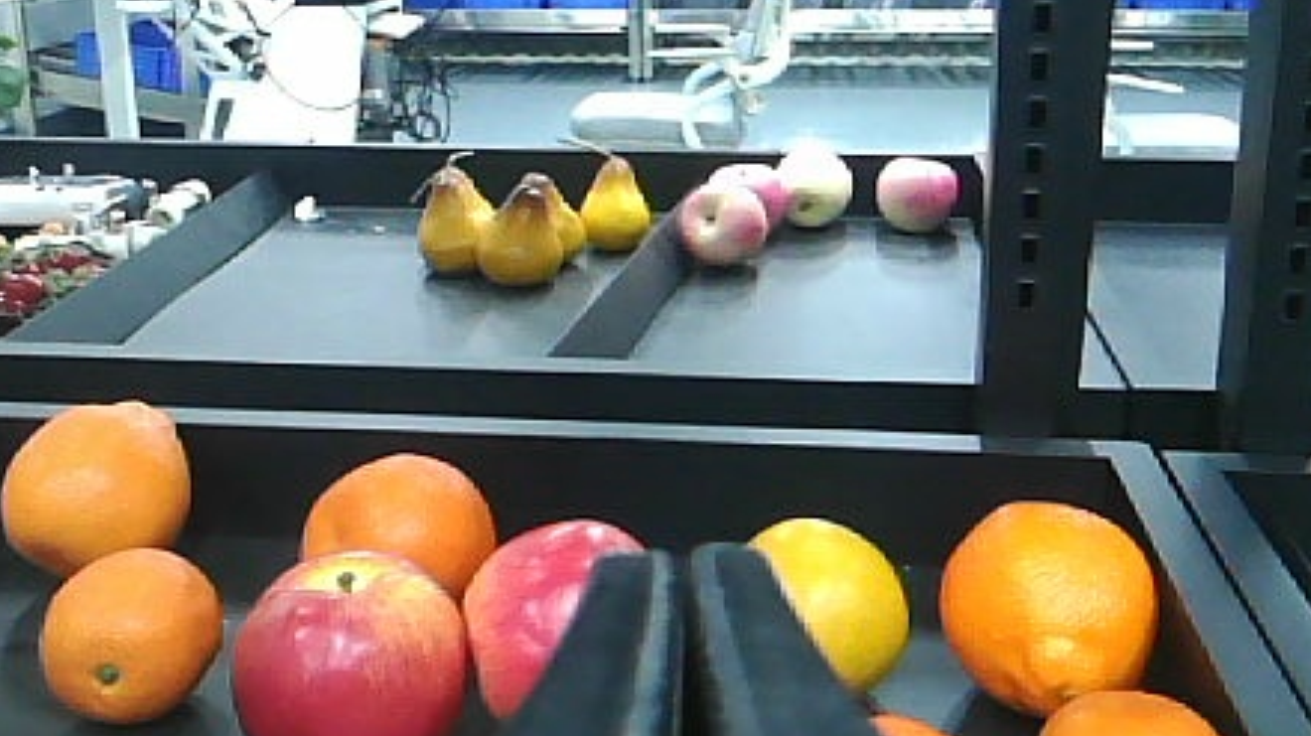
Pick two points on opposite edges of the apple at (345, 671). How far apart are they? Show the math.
Real size ≈ 9.1 cm
Endpoints: (233, 671), (466, 671)
Apparent size = 466 - 233 = 233 px
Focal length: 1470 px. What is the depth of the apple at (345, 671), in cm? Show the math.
Depth = focal length * real size / apparent size = 1470 * 9.1 / 233 = 57.4 cm
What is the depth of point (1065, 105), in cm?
75.5
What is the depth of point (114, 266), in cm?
120.4
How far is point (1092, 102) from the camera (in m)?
0.760
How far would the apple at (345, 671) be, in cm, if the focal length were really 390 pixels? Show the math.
Depth = focal length * real size / apparent size = 390 * 9.1 / 233 = 15.2 cm
